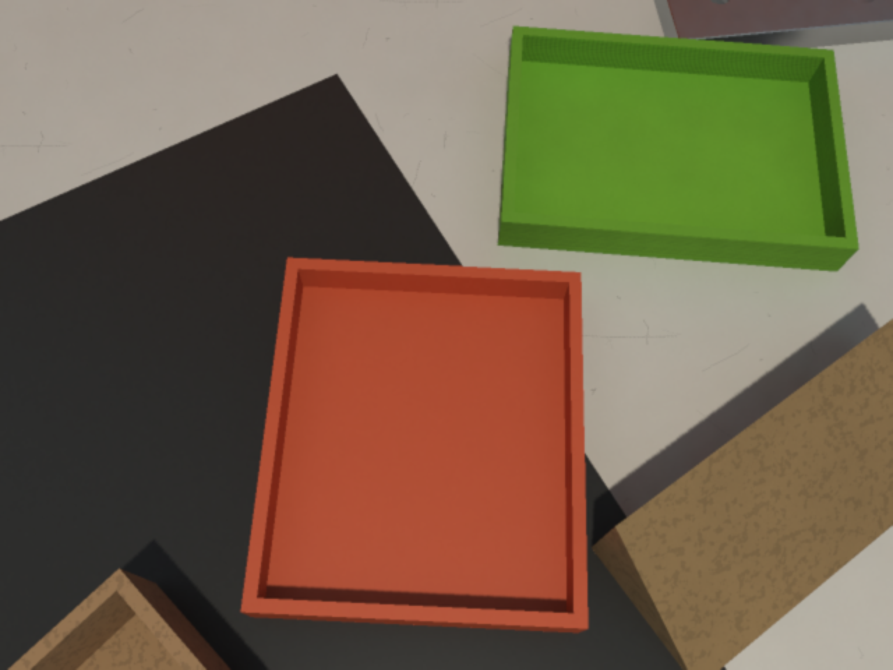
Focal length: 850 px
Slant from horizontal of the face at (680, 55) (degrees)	90°
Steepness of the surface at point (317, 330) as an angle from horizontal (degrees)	0°
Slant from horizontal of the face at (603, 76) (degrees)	0°
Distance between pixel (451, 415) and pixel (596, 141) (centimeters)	14.5 cm
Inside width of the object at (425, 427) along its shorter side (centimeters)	10.7 cm
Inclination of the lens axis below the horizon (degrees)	67°
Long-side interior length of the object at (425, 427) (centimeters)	12.5 cm
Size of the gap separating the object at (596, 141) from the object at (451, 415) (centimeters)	2.1 cm
